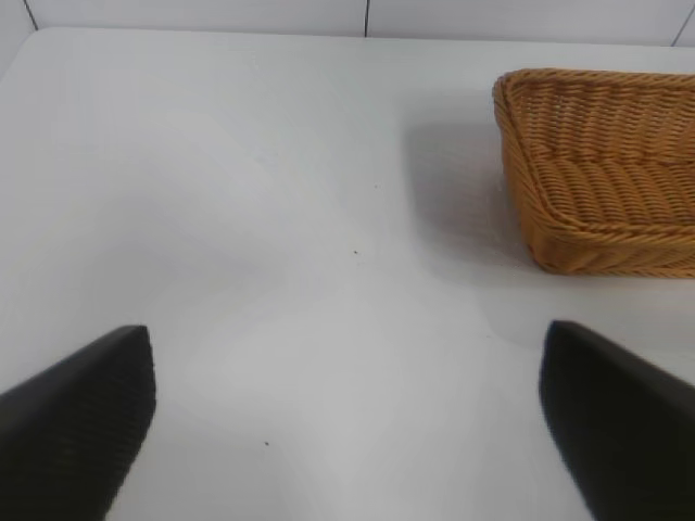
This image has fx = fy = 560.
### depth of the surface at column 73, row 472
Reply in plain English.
In this image, the depth of the surface at column 73, row 472 is roughly 9.1 cm.

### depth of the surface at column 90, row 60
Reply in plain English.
In this image, the depth of the surface at column 90, row 60 is roughly 61.8 cm.

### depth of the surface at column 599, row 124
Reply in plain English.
In this image, the depth of the surface at column 599, row 124 is roughly 53.8 cm.

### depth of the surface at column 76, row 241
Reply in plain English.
In this image, the depth of the surface at column 76, row 241 is roughly 45.9 cm.

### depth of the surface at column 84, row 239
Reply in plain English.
In this image, the depth of the surface at column 84, row 239 is roughly 46.1 cm.

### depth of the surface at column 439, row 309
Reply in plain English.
In this image, the depth of the surface at column 439, row 309 is roughly 43.5 cm.

